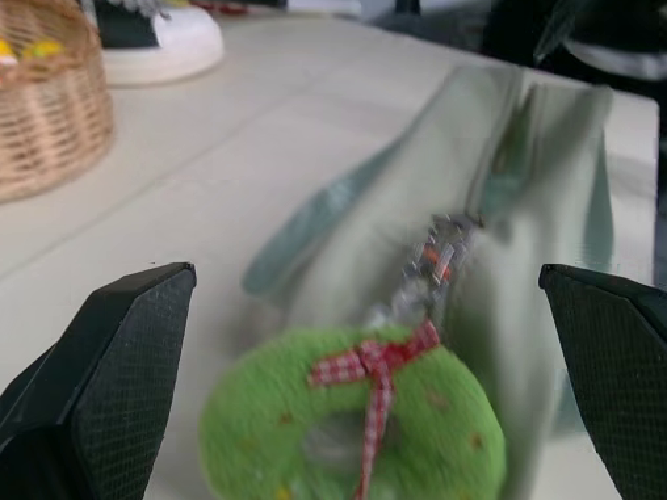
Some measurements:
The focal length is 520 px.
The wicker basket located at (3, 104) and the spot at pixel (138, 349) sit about 328 mm from each other.
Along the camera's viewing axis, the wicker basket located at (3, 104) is 323 mm out.
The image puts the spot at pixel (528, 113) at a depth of 235 mm.
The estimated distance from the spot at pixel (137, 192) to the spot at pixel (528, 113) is 285 mm.
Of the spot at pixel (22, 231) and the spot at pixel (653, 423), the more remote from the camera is the spot at pixel (22, 231).
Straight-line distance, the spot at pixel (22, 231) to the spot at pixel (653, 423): 370 mm.
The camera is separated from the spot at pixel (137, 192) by 390 mm.
